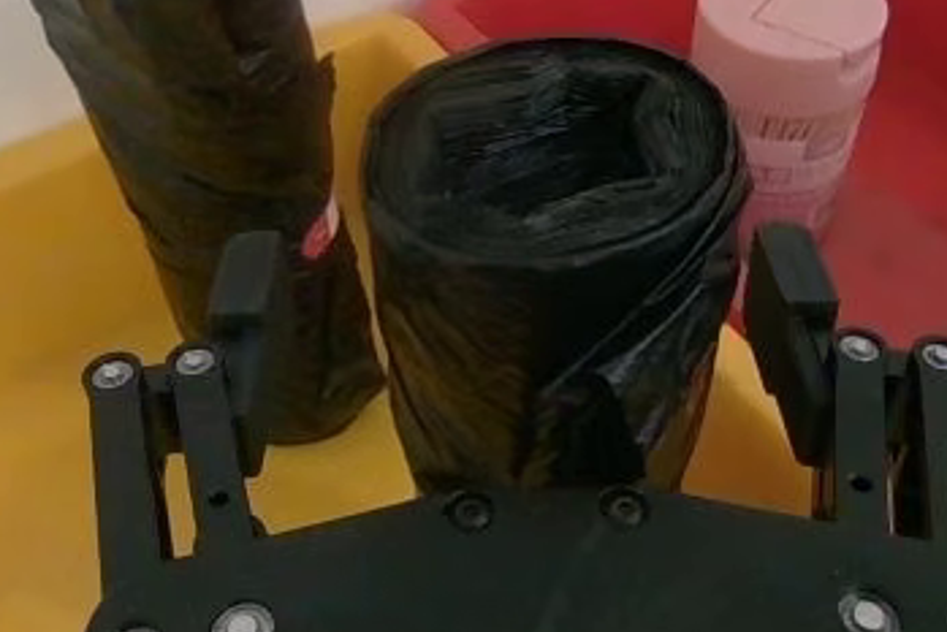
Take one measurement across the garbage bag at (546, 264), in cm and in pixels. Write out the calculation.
Physical size ≈ 4.4 cm
Opposite edges: (373, 267), (737, 262)
Size in pixels = √((737 − 373)² + (267 − 262)²) = 364 px
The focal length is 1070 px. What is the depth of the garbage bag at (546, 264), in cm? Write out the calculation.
Depth = focal length × physical size / size in pixels = 1070 × 4.4 / 364 = 12.9 cm
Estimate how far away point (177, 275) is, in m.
0.23
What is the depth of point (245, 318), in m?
0.14
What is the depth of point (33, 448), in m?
0.29
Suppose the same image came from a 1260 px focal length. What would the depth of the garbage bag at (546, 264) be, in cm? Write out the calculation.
Depth = focal length × physical size / size in pixels = 1260 × 4.4 / 364 = 15.2 cm
